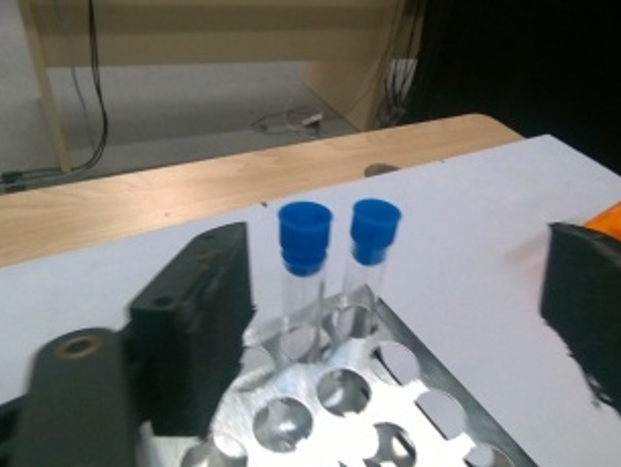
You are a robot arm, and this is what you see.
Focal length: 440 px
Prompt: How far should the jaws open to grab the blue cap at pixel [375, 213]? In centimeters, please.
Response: 1.4 cm

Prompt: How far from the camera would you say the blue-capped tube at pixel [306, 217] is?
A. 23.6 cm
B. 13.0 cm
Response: B

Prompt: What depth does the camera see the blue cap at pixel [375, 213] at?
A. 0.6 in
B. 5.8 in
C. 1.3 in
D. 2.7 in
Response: B

